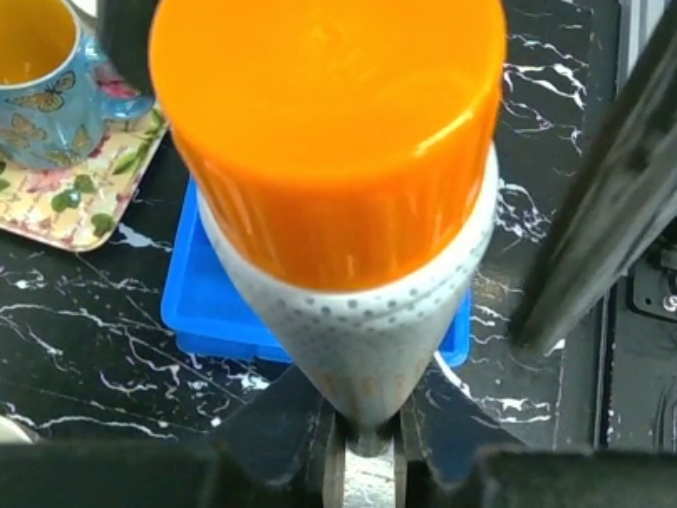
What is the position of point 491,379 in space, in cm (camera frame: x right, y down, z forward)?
(12.3, 10.0, 51.4)

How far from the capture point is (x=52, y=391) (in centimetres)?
46.3

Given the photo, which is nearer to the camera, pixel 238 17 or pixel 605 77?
pixel 238 17

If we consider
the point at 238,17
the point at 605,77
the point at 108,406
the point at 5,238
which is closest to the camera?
the point at 238,17

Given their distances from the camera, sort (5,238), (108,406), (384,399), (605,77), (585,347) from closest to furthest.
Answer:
(384,399), (108,406), (5,238), (585,347), (605,77)

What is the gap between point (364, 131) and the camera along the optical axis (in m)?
0.045

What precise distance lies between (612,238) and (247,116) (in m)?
0.040

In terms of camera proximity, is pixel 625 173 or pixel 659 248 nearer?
pixel 625 173

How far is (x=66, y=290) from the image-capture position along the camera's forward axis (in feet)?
1.608

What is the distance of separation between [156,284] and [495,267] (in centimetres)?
27.6

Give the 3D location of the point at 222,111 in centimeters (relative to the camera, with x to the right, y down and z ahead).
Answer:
(-0.8, -1.0, 4.6)

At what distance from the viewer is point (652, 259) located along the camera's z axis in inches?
22.43

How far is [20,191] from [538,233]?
424 mm

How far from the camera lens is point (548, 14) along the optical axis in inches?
26.47

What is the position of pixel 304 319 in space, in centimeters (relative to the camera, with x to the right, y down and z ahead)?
(-0.3, 0.6, 6.3)

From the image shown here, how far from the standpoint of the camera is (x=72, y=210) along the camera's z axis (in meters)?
0.510

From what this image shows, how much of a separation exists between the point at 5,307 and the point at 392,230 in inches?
19.44

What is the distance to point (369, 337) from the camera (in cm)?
6.6

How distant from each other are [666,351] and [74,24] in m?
0.522

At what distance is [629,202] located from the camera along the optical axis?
0.063m

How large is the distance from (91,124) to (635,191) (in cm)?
48.8

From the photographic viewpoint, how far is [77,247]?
0.494 meters

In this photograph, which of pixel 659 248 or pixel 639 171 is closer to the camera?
pixel 639 171
